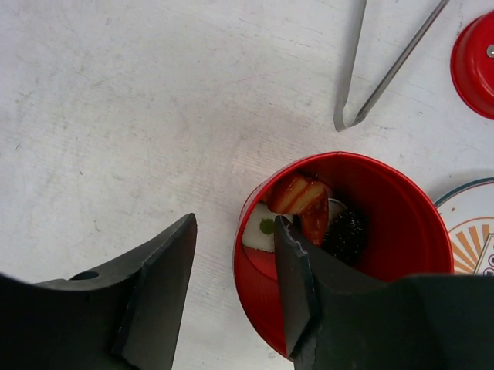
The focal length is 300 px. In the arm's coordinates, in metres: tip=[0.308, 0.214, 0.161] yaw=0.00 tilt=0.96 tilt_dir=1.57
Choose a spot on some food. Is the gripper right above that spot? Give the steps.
Food: pixel (258, 237)
Spot straight below the gripper: (242, 217)
Error right in the image: about 0.015 m
Error up in the image: about -0.017 m
Image right, in the arm's axes = (cos(yaw), sin(yaw)) = (cos(0.00), sin(0.00)) = (1.000, 0.000)
Image up, in the arm's axes = (-sin(yaw), cos(yaw)) = (0.000, 1.000)
Move = error right * image right + error up * image up = 0.015 * (1.000, 0.000) + (-0.017) * (0.000, 1.000) = (0.015, -0.017) m
Goal = tip + move = (0.308, 0.214) + (0.015, -0.017) = (0.323, 0.197) m
Length of the move = sqrt(0.015^2 + (-0.017)^2) = 0.023 m
Lined up (within 0.02 m)? 0.023 >= 0.02, so no
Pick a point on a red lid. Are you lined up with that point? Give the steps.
Red lid: pixel (472, 58)
Spot straight below the gripper: (242, 217)
Error right in the image: about 0.214 m
Error up in the image: about 0.149 m
Image right, in the arm's axes = (cos(yaw), sin(yaw)) = (cos(0.00), sin(0.00)) = (1.000, 0.000)
Image up, in the arm's axes = (-sin(yaw), cos(yaw)) = (0.000, 1.000)
Move = error right * image right + error up * image up = 0.214 * (1.000, 0.000) + 0.149 * (0.000, 1.000) = (0.214, 0.149) m
Goal = tip + move = (0.308, 0.214) + (0.214, 0.149) = (0.522, 0.363) m
Length of the move = sqrt(0.214^2 + 0.149^2) = 0.261 m
Lined up (within 0.02 m)? 0.261 >= 0.02, so no
